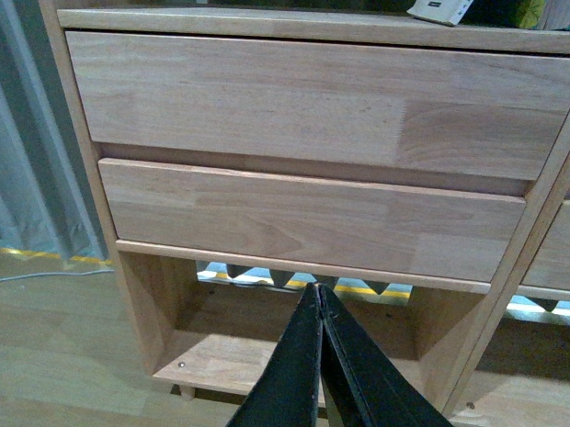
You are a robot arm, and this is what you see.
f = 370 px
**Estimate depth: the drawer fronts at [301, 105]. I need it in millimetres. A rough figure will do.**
Approx. 405 mm

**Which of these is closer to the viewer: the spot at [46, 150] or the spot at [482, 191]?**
The spot at [482, 191]

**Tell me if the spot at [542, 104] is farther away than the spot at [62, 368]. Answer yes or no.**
No

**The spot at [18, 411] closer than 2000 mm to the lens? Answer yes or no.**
Yes

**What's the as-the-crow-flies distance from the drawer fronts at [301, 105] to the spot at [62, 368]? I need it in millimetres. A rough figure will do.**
Approx. 881 mm

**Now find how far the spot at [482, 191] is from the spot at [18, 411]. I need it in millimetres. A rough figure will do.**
Approx. 995 mm

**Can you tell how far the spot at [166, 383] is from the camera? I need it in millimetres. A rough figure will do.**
Approx. 845 mm

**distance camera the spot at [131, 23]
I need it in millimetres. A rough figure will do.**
Approx. 390 mm

